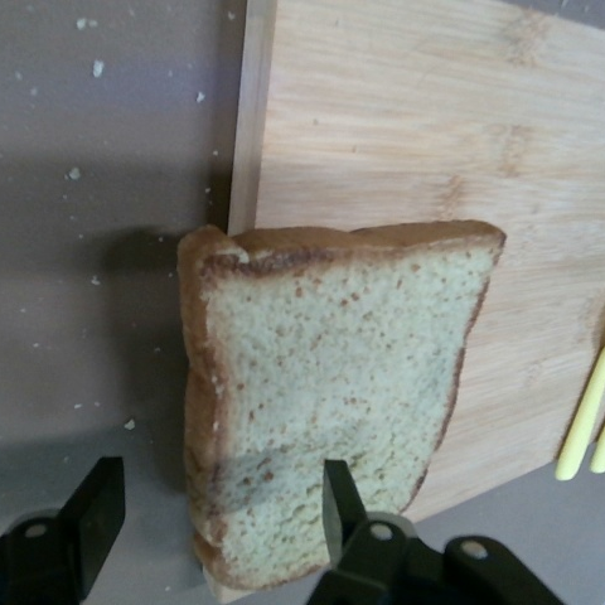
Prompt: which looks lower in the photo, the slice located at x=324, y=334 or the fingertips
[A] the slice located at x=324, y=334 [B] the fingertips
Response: [B]

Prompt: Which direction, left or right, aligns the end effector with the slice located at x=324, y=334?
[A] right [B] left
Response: [A]

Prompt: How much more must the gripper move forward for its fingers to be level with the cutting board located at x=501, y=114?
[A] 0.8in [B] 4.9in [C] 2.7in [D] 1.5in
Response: [A]

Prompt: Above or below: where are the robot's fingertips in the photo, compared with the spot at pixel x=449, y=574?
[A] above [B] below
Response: [A]

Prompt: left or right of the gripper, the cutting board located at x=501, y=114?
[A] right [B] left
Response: [A]

